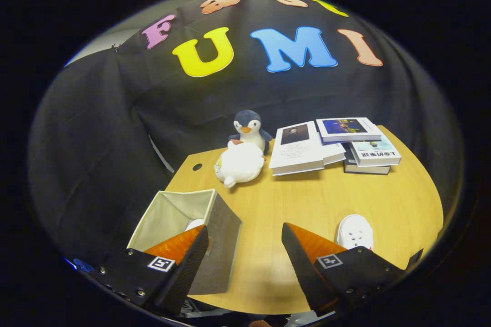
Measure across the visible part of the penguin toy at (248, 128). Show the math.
True size ≈ 16.2 cm
Endpoints: (233, 122), (272, 138)
Apparent size = sqrt((272 - 233)^2 + (138 - 122)^2) = 42 px
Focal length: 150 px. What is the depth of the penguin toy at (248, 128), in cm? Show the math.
Depth = focal length * true size / apparent size = 150 * 16.2 / 42 = 57.9 cm
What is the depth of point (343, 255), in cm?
6.5
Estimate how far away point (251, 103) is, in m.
0.666
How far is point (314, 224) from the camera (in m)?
0.329
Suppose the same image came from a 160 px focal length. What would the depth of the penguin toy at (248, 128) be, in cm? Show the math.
Depth = focal length * true size / apparent size = 160 * 16.2 / 42 = 61.7 cm
